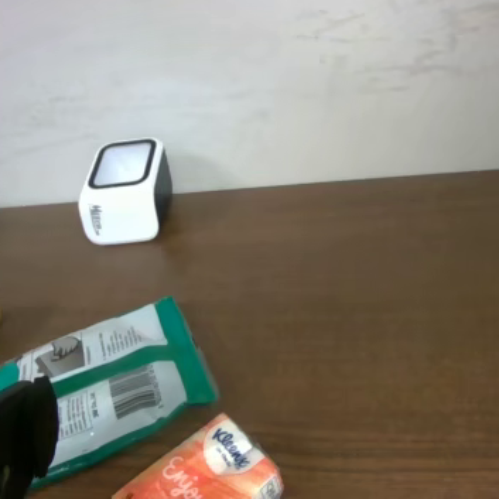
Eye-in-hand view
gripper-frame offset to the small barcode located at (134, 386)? 94 mm left, 150 mm down, 173 mm forward
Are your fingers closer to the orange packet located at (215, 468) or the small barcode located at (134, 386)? the orange packet
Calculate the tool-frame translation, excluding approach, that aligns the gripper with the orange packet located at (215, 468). 29 mm left, 137 mm down
